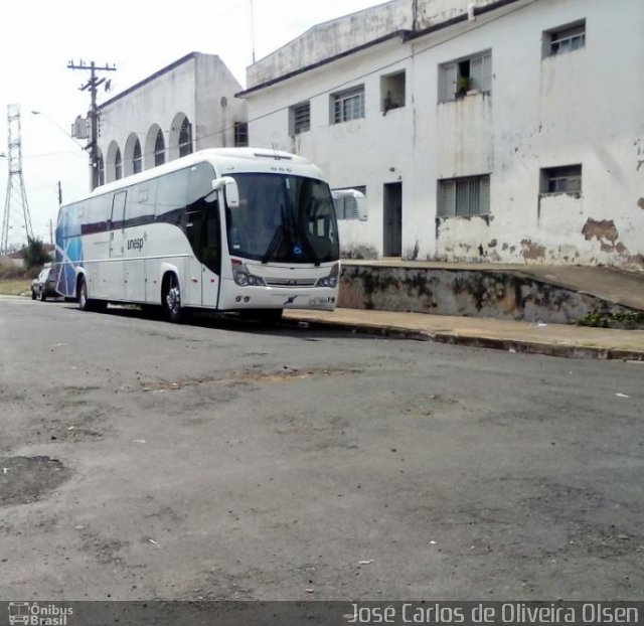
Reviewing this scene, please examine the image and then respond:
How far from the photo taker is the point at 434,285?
59.0 feet

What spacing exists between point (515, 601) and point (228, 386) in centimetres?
547

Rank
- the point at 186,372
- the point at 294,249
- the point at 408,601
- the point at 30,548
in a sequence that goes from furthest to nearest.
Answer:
the point at 294,249 > the point at 186,372 > the point at 30,548 > the point at 408,601

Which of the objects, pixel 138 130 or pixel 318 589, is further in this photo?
pixel 138 130

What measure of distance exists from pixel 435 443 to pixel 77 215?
20.3 m

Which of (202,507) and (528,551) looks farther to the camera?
(202,507)

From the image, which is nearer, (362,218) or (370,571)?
(370,571)

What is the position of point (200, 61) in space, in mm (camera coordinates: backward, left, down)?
(-34031, 5242, -10853)

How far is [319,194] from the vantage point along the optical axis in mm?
15781

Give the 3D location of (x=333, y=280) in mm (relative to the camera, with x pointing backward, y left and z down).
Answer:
(-15789, -232, -656)

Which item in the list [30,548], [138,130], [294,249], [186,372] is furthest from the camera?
[138,130]

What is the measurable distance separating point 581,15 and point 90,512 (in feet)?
54.9

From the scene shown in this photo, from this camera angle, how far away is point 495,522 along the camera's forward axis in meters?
4.52

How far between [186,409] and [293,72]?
73.7ft

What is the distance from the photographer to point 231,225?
1484 cm

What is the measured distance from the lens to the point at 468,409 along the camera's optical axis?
7.49 metres

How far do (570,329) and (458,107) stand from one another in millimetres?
9636

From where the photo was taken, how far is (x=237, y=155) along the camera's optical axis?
1552 centimetres

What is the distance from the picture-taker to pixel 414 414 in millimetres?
7301

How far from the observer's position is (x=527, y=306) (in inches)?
613

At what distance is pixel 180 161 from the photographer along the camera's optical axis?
17109 millimetres

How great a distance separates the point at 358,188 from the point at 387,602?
22726 millimetres

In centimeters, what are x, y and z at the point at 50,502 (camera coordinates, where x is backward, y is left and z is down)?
(-501, 173, 121)
